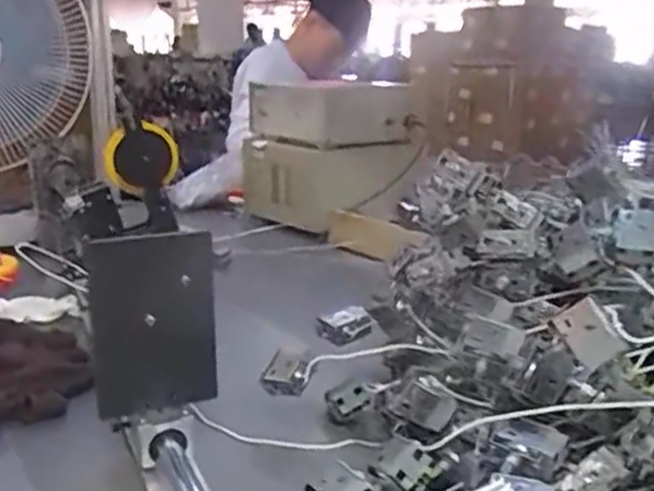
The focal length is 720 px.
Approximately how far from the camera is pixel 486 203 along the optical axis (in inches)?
25.36

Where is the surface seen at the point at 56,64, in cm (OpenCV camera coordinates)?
(-47.3, -31.7, 125.8)

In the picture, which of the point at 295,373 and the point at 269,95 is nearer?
the point at 295,373

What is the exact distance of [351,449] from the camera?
2.041 ft

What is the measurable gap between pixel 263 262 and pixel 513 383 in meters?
0.654

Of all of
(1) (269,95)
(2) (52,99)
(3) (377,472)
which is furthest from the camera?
(1) (269,95)

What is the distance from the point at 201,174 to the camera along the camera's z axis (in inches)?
67.70

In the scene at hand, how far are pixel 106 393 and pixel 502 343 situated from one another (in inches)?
12.61

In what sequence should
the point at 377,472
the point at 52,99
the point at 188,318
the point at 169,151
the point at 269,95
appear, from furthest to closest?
1. the point at 269,95
2. the point at 52,99
3. the point at 169,151
4. the point at 188,318
5. the point at 377,472

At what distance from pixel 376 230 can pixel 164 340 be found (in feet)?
2.302

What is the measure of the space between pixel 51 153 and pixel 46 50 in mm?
203

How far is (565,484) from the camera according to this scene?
0.475 m

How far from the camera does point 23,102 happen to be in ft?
4.079

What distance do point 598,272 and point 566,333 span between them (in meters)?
0.098

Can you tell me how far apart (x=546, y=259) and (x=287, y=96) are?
2.926ft

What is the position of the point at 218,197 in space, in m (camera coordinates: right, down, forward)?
(-0.252, -0.112, 1.670)

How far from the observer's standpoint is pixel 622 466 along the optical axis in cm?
46.9

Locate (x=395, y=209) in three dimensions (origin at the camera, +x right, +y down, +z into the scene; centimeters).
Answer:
(11.6, -6.1, 121.9)

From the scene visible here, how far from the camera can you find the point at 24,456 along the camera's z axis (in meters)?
0.610

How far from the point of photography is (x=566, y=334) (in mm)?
511

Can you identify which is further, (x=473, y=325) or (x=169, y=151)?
(x=169, y=151)

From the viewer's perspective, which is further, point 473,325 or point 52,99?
point 52,99

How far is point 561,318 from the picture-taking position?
0.514 metres
